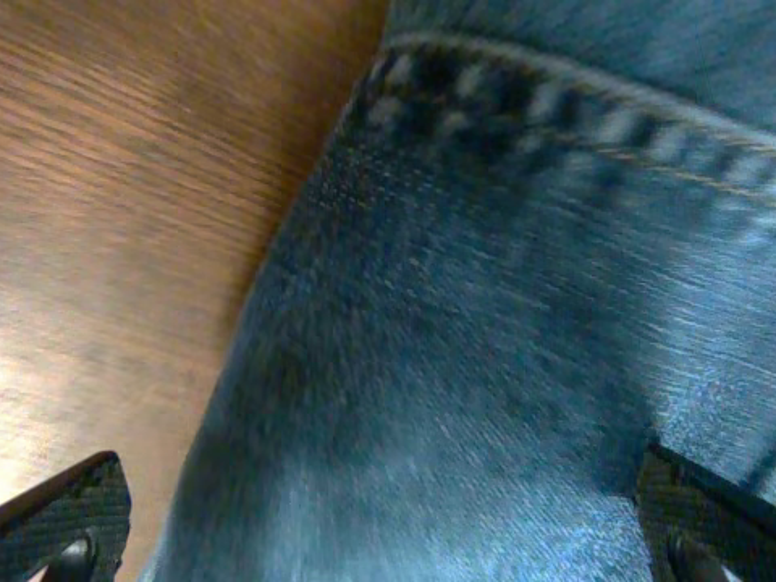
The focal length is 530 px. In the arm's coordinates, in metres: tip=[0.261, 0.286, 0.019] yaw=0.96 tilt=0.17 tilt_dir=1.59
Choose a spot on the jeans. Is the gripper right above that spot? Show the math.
Jeans: at (581, 275)
Where the gripper would land: (381, 477)
Error right in the picture ≈ 0.036 m
Error up in the picture ≈ 0.035 m
Picture right, in the arm's axes = (cos(yaw), sin(yaw)) = (cos(0.96), sin(0.96)) = (0.574, 0.819)
Picture up, in the arm's axes = (-sin(yaw), cos(yaw)) = (-0.819, 0.574)
Move = error right · picture right + error up · picture up = 0.036 · (0.574, 0.819) + 0.035 · (-0.819, 0.574) = (-0.008, 0.050) m
Target = tip + move = (0.261, 0.286) + (-0.008, 0.050) = (0.253, 0.336) m
Length of the move = √((-0.008)² + 0.050²) = 0.051 m
Lined up (within 0.02 m)? 0.051 ≥ 0.02, so no
